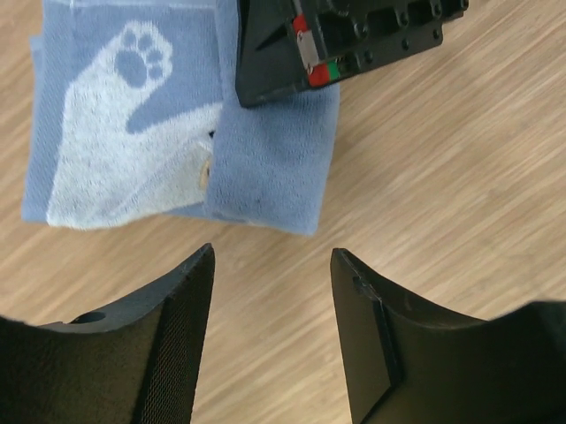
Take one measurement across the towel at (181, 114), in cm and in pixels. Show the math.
Real size: about 17.2 cm
Endpoints: (34, 111), (336, 119)
Apparent size = sqrt((336 - 34)^2 + (119 - 111)^2) = 302 px
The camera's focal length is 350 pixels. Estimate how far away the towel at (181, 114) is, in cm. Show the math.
Depth = focal length * real size / apparent size = 350 * 17.2 / 302 = 19.9 cm
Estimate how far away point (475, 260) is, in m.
0.201
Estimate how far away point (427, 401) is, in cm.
6.4
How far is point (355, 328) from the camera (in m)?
0.106
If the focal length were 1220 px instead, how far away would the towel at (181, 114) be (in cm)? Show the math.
Depth = focal length * real size / apparent size = 1220 * 17.2 / 302 = 69.5 cm
